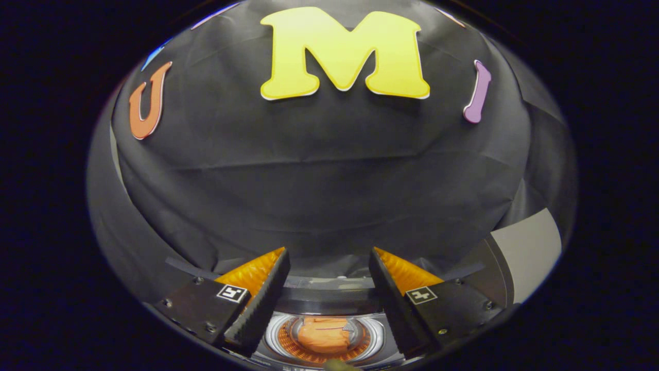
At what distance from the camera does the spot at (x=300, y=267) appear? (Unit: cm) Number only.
79.5

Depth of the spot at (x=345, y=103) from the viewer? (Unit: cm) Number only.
29.1

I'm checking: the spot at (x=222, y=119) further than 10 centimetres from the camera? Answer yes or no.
yes

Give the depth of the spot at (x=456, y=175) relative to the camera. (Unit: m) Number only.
0.488

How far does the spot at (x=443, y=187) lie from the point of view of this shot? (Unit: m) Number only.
0.517

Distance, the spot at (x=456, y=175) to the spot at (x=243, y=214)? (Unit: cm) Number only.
76.9

